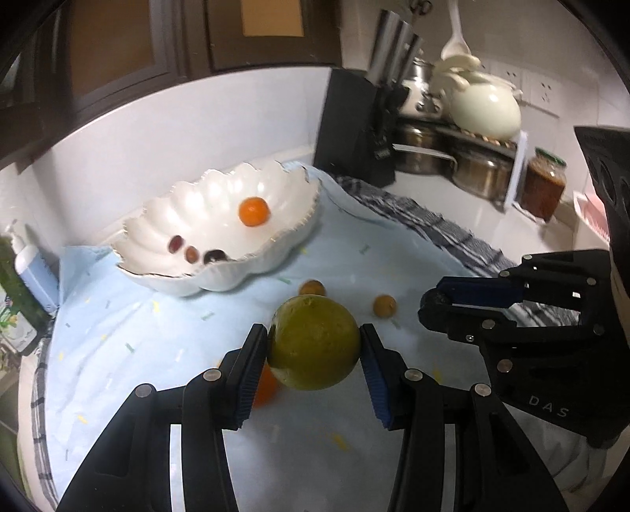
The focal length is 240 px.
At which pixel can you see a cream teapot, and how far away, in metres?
[484, 106], 0.264 metres

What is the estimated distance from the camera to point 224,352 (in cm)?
19.5

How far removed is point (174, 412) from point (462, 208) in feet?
1.530

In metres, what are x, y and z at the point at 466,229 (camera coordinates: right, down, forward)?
(0.231, -0.057, 0.308)

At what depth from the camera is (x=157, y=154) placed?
31.1cm

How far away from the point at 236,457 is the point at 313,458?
2.16 inches

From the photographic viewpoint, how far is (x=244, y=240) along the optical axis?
1.019 ft

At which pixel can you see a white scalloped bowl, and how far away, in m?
(291, 232), 0.221 m

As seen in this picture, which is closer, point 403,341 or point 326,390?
point 326,390

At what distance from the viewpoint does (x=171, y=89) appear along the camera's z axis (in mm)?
262

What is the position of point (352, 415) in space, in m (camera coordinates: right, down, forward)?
(0.028, 0.105, 0.148)

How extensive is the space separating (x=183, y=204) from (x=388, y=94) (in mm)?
369

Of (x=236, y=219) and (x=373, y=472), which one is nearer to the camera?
(x=373, y=472)

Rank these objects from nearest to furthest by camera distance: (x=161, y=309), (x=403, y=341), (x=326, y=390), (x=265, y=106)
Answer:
1. (x=326, y=390)
2. (x=403, y=341)
3. (x=161, y=309)
4. (x=265, y=106)

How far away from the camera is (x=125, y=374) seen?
170 mm

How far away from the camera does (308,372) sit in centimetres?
9.3

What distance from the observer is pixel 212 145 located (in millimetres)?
368

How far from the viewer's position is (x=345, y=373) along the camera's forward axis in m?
0.101

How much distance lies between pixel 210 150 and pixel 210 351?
1.141ft

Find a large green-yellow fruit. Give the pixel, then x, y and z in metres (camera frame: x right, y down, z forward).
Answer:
(314, 344), at (0.001, 0.031, 0.094)
